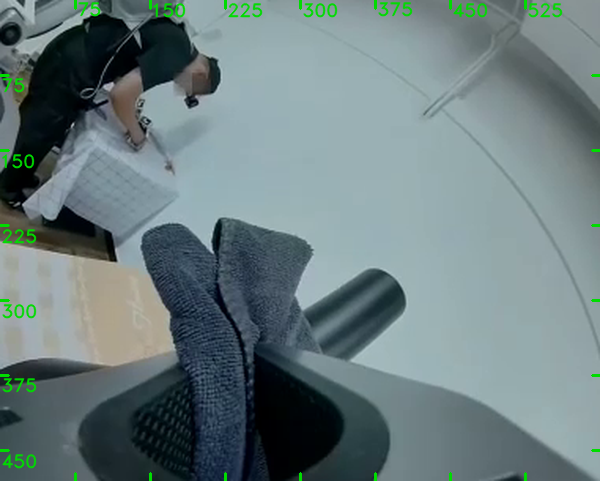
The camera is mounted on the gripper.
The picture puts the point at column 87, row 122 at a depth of 71.9 centimetres.
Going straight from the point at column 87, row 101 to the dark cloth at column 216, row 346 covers 127.2 centimetres.
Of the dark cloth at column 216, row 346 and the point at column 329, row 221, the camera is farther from the point at column 329, row 221.
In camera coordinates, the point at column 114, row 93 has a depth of 71.3 centimetres.
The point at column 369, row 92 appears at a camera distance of 118.4 centimetres.
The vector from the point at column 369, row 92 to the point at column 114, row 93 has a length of 127.6 centimetres.
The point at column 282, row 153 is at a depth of 120.5 centimetres.
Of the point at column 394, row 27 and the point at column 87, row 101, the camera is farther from the point at column 394, row 27.
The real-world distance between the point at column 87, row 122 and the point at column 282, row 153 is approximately 98.3 centimetres.
